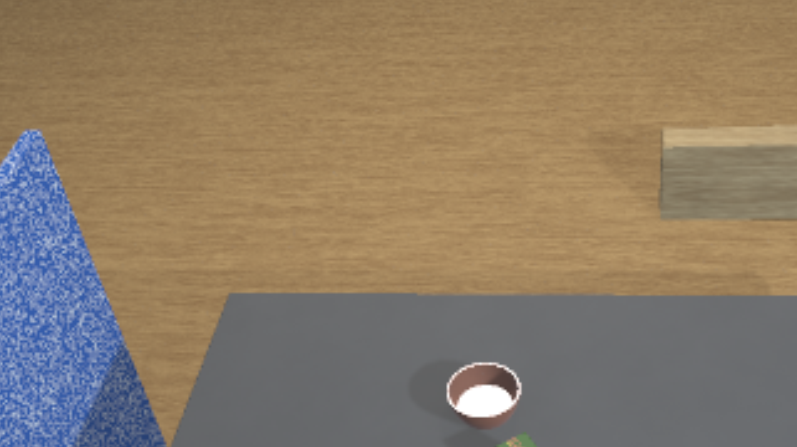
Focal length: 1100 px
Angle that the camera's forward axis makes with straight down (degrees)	52 deg
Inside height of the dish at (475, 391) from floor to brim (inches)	1.0 in
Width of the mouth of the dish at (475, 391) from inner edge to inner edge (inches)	2.9 in
